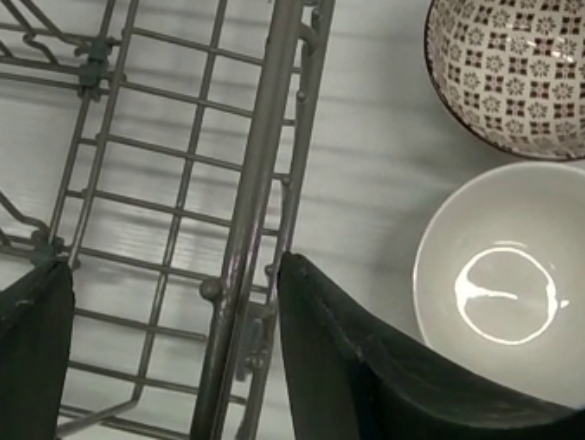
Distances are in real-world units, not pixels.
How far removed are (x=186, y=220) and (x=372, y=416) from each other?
0.29 metres

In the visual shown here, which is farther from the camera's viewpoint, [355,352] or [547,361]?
[547,361]

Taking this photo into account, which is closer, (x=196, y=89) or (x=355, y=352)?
(x=355, y=352)

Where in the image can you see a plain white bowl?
(547, 284)

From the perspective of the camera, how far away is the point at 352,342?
0.10 metres

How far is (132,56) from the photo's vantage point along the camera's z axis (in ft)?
1.21

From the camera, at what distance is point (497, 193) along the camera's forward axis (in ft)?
1.11

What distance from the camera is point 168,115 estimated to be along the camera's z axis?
36.6 cm

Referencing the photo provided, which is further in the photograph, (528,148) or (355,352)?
(528,148)

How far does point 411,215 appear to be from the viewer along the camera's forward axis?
38.5 centimetres

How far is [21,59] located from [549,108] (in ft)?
0.95

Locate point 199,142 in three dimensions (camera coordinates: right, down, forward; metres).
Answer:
(-0.050, -0.041, 0.363)

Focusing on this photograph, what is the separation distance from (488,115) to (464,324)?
0.372 feet

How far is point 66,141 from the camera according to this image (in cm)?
36.4

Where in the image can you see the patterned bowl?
(551, 42)

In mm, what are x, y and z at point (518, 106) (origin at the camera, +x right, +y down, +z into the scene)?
(122, -62, 388)

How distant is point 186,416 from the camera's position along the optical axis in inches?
14.38

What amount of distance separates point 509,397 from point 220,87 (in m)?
0.31

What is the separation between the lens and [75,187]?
0.36 meters
